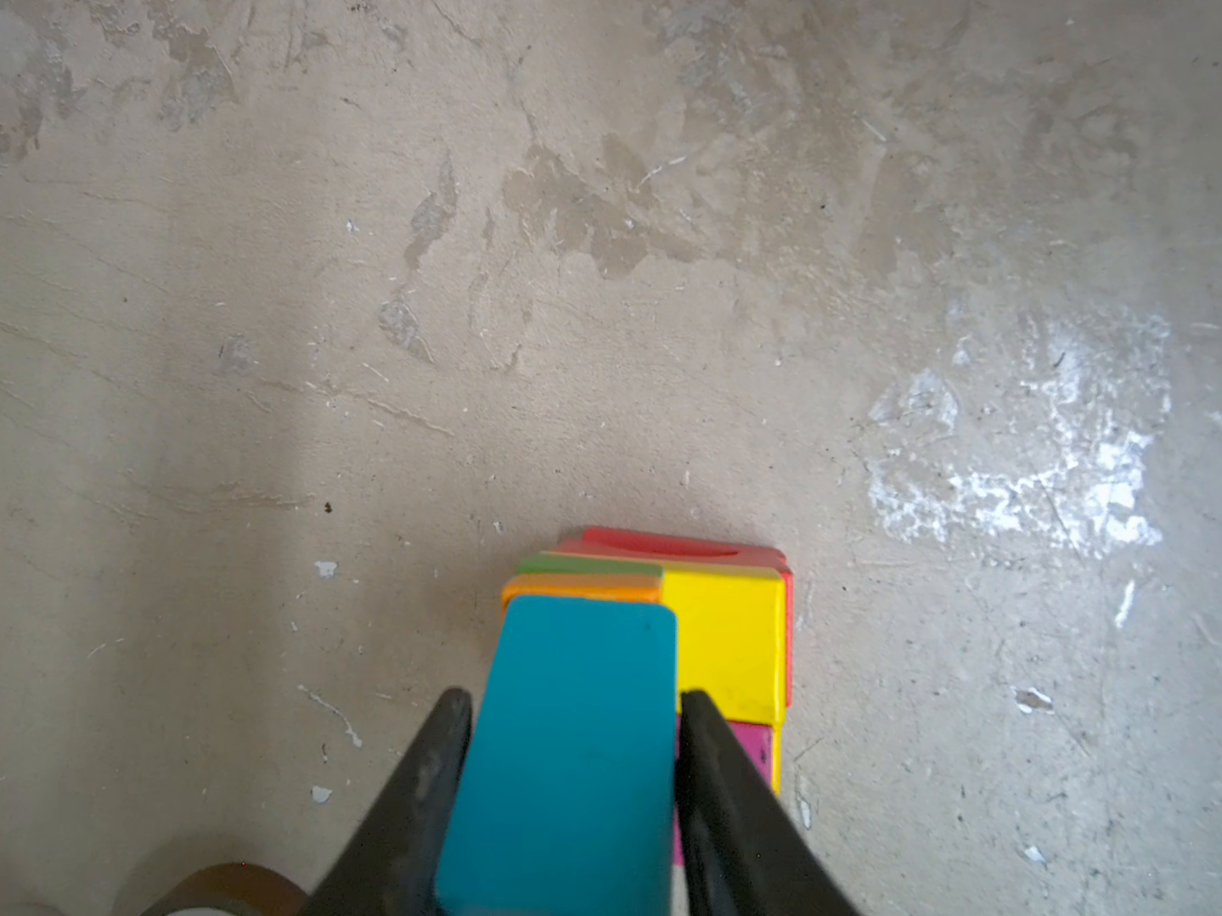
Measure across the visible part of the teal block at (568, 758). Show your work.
Actual span ~ 2.9 cm
Edges: (467, 755), (672, 762)
Apparent span = sqrt((672 - 467)**2 + (762 - 755)**2) = 205 px
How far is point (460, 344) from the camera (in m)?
0.207
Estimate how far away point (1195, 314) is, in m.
0.165
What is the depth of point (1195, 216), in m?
0.167
